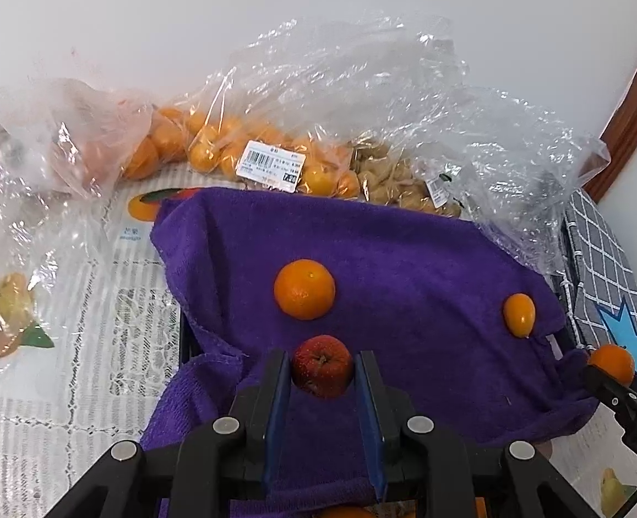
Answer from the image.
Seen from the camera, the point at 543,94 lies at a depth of 16in.
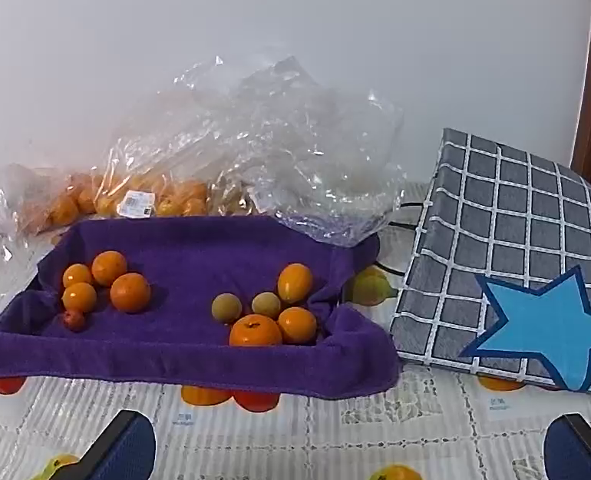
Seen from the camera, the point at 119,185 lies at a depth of 24in.
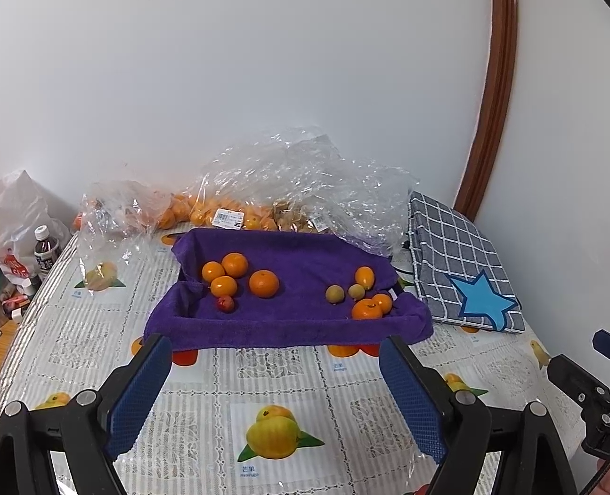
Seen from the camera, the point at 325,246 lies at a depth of 20in.
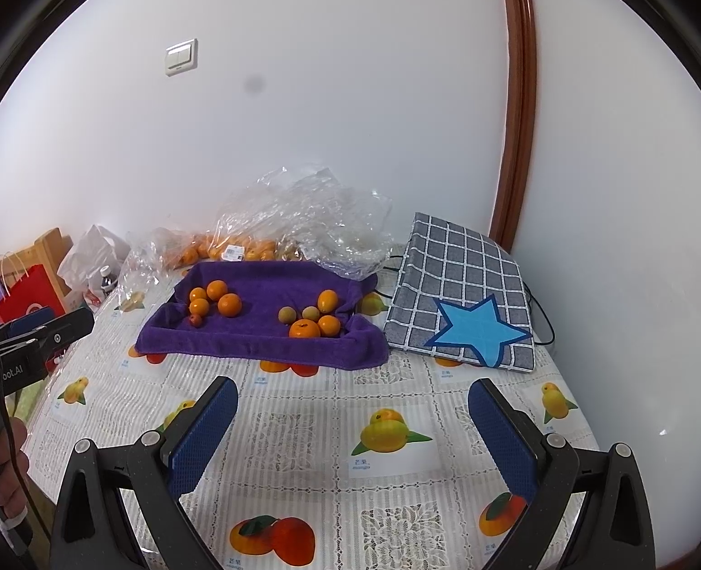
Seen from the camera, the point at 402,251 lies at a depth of 25in.
